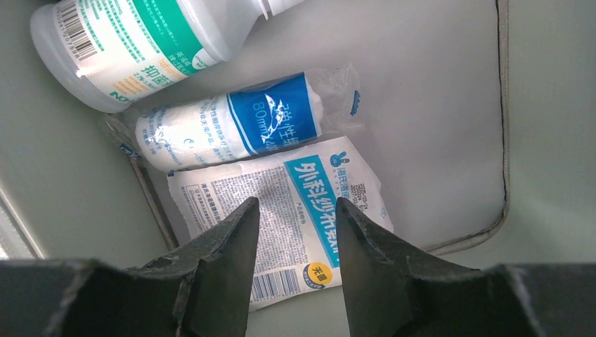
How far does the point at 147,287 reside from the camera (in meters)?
0.04

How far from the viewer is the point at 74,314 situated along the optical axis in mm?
31

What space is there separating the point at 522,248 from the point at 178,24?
0.670 ft

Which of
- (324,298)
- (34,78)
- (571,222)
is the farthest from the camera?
(324,298)

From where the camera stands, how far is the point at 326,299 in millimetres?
176

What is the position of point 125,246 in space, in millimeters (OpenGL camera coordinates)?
(-82, -36, -140)

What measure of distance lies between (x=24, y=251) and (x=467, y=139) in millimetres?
205

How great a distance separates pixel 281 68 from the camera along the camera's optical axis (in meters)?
0.15

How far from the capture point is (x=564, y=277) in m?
0.03

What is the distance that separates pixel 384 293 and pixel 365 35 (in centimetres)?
12.7

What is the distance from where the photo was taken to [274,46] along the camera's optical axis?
0.15 meters

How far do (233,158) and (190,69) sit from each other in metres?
0.04

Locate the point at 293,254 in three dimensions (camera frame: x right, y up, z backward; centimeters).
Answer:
(-0.4, -4.8, -16.9)

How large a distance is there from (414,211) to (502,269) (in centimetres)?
15.8

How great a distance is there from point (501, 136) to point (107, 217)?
208mm

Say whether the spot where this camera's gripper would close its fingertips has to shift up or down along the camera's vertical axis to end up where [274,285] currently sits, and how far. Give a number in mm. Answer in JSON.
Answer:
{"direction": "down", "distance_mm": 50}

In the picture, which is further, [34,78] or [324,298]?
[324,298]

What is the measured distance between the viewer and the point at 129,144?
14.9 centimetres

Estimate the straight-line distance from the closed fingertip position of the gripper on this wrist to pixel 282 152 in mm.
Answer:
26

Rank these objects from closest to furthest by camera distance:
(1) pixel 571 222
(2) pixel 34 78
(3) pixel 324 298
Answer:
(2) pixel 34 78 < (1) pixel 571 222 < (3) pixel 324 298

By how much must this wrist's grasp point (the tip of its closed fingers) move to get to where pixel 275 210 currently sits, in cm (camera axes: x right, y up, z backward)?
(-1.1, -0.5, -1.1)

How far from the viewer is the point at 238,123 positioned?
5.10 inches

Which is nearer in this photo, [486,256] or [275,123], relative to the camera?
[275,123]

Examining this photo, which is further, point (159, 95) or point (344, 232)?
point (159, 95)

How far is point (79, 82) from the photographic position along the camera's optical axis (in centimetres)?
11.3

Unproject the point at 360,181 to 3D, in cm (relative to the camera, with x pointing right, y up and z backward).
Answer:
(3.1, -0.7, -15.9)

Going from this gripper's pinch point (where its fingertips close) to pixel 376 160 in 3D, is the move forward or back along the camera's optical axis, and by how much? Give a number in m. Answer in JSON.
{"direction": "forward", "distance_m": 0.022}
